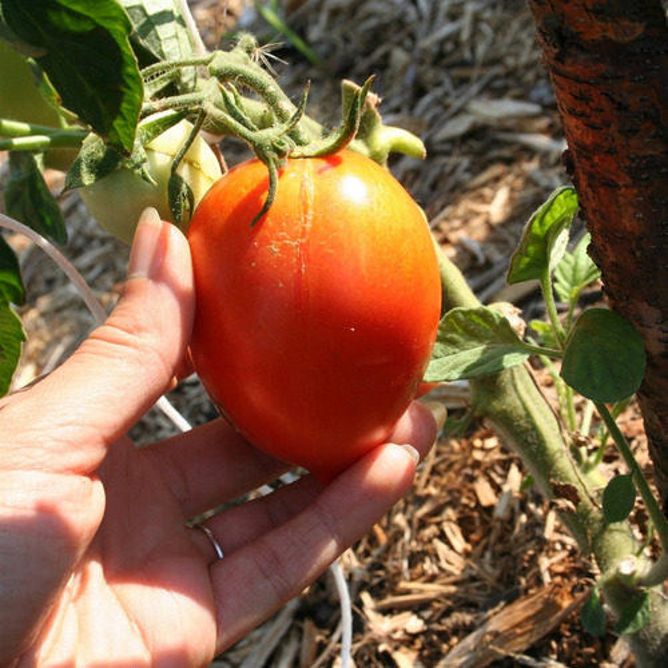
Planning a pinch grasp on the red tomato at [314, 306]: how wide is it?

6.6 cm

Estimate the camera's range to the unripe green tomato at [142, 194].

39.0 cm

Find the distance between the unripe green tomato at [142, 194] and the red tomato at [314, 306].

7.4 cm

Estimate the camera's range to the red tomato at [314, 306].

34.9 cm

